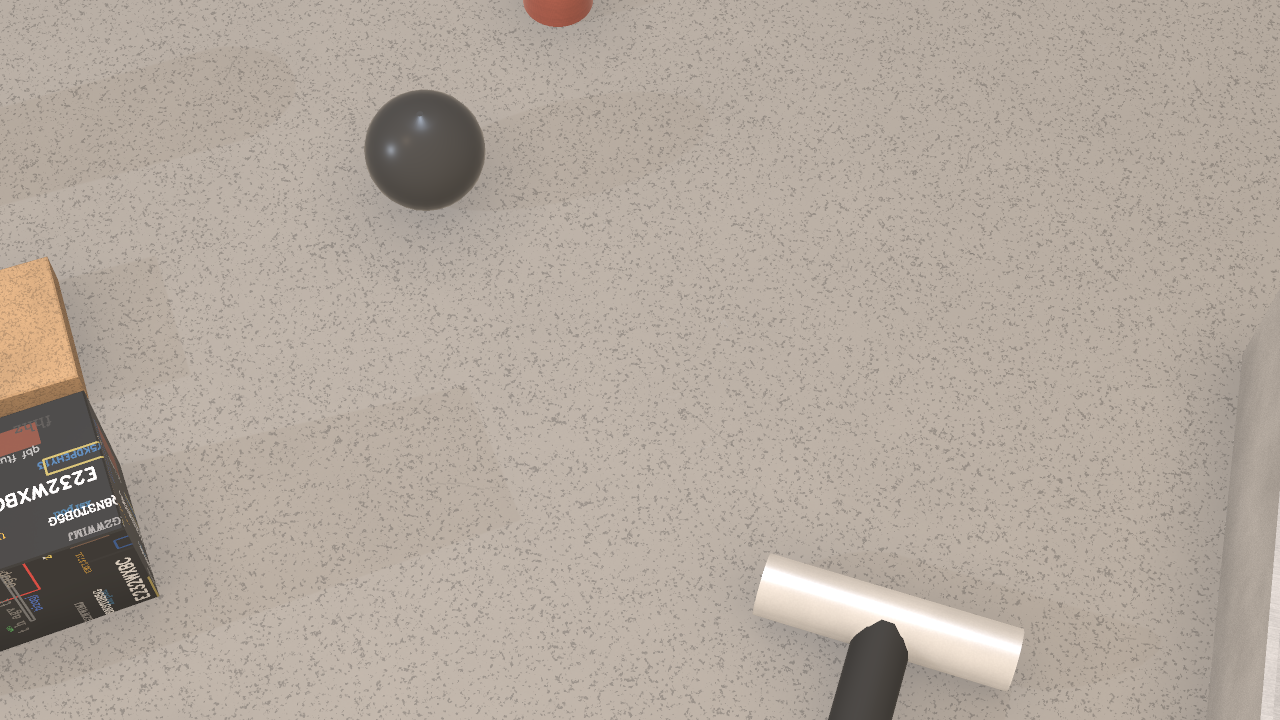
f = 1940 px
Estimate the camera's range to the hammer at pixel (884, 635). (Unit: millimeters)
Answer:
about 799 mm
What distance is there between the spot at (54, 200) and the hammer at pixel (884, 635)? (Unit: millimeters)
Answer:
about 446 mm
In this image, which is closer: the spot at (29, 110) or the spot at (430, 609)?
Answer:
the spot at (430, 609)
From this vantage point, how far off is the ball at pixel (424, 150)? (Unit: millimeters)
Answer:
about 886 mm
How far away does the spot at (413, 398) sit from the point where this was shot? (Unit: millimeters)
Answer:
about 880 mm
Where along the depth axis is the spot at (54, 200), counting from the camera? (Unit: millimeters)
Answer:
about 931 mm
